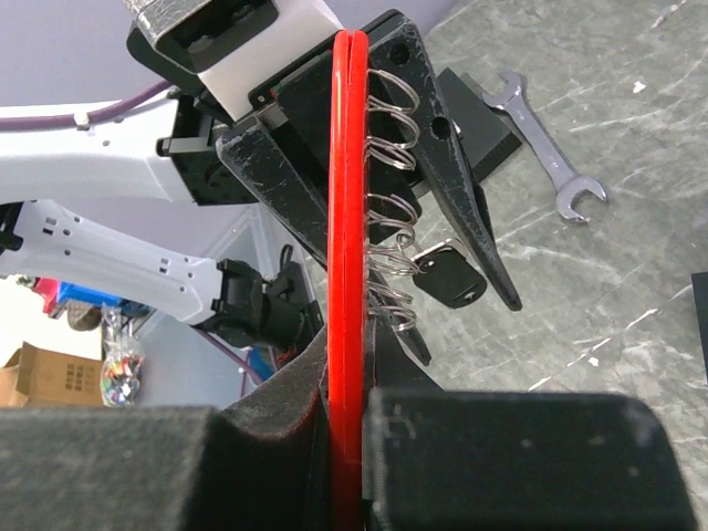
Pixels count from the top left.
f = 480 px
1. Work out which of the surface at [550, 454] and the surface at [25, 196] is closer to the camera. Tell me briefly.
Pretty sure it's the surface at [550, 454].
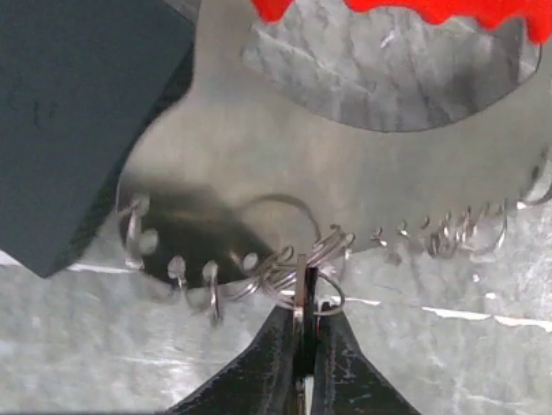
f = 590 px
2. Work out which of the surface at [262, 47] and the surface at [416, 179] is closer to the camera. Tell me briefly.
Pretty sure it's the surface at [416, 179].
